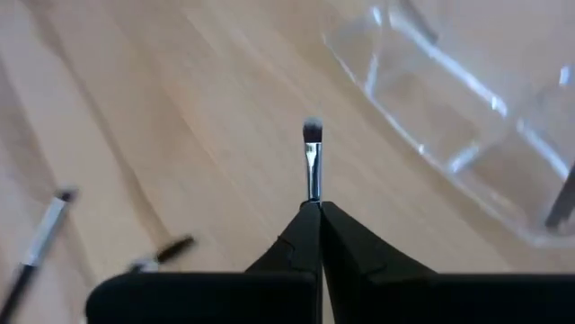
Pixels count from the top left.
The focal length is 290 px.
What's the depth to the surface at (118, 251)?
17.3 centimeters
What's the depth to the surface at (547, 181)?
16.0 centimeters
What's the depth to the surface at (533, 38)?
19.5 centimeters
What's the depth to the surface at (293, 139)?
18.6 centimeters
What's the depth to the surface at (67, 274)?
17.1 centimeters
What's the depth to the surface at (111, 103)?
21.2 centimeters
